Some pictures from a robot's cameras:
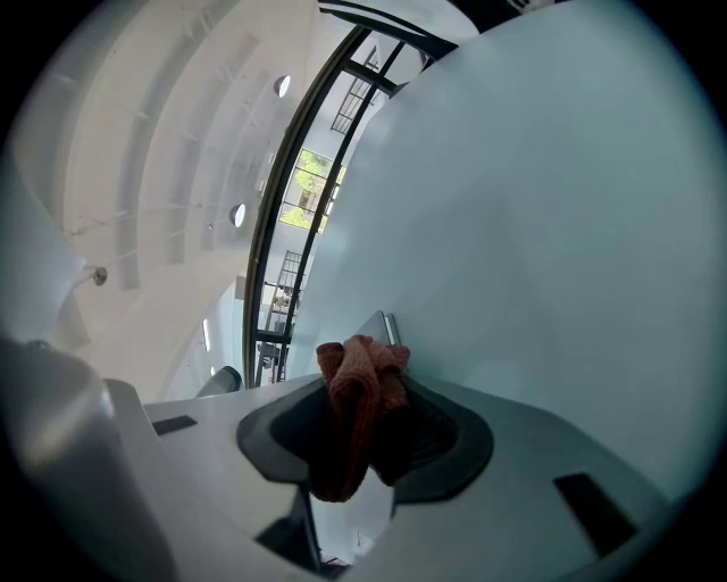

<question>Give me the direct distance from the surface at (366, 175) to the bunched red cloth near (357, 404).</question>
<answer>39.7 centimetres.</answer>
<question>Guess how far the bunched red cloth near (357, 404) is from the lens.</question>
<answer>7.3 centimetres.</answer>
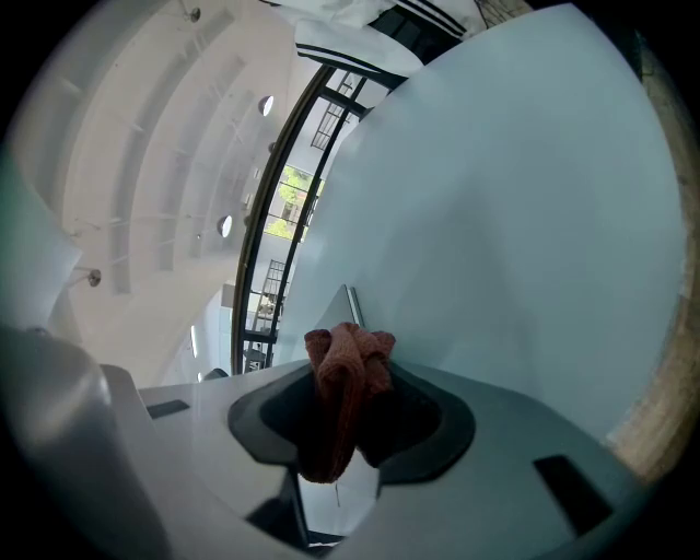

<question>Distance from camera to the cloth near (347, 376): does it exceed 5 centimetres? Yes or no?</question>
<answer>Yes.</answer>
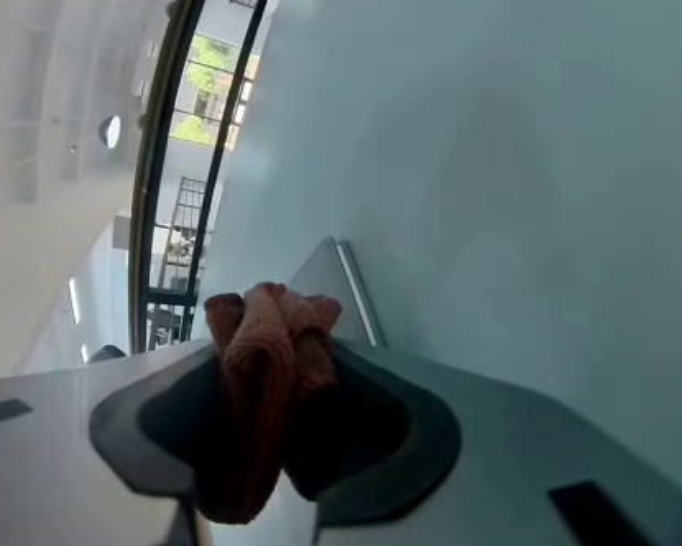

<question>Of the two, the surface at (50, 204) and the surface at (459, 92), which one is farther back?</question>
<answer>The surface at (50, 204).</answer>
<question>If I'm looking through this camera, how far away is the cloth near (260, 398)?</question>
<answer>8.1 centimetres.</answer>
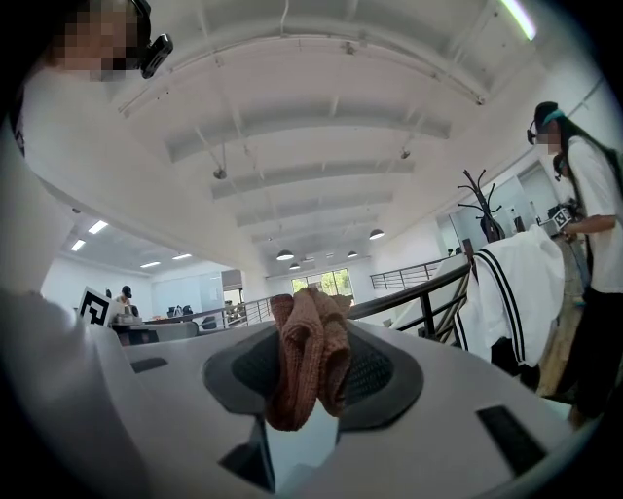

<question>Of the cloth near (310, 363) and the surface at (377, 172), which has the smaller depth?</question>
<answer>The cloth near (310, 363).</answer>
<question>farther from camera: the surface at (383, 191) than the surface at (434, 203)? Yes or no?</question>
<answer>Yes.</answer>
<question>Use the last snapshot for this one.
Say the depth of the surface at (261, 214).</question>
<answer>445.7 centimetres.</answer>
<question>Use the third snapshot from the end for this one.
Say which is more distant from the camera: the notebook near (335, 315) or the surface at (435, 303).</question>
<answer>The notebook near (335, 315).</answer>
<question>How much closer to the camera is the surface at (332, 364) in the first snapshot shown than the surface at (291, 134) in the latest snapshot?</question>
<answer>222.5 centimetres.</answer>
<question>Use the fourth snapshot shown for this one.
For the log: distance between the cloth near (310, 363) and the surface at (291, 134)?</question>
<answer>314.0 centimetres.</answer>
